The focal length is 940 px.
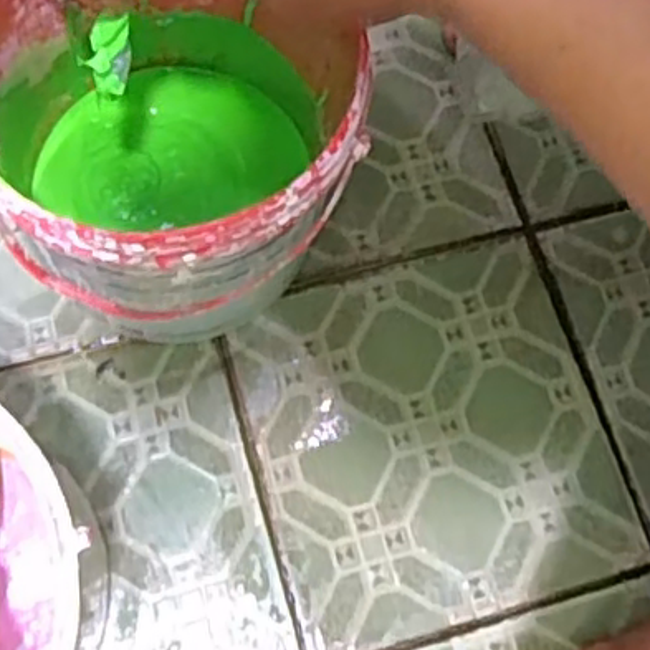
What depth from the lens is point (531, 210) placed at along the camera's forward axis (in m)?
0.606

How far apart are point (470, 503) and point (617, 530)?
3.35 inches

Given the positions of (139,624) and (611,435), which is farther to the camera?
(611,435)

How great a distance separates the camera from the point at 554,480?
1.871ft

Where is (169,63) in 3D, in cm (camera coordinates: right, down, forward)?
(-9.7, -16.4, 56.9)

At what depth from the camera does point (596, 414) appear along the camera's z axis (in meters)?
0.585

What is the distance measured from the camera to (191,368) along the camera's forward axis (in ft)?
1.829

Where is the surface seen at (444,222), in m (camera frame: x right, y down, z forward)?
(0.074, -0.066, 0.599)

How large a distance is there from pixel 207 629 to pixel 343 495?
102mm

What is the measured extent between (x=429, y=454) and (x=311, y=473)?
6.9cm

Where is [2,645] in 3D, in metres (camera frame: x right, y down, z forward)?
(-0.171, 0.166, 0.513)

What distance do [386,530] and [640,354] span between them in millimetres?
189

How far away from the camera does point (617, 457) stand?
1.908 ft

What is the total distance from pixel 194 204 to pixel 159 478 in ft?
0.532

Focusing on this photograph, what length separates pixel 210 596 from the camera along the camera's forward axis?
1.753ft

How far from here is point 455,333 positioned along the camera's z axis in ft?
1.914

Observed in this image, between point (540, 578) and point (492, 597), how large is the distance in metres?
0.029

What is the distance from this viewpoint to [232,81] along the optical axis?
574 millimetres

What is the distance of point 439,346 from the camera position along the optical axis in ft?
1.902
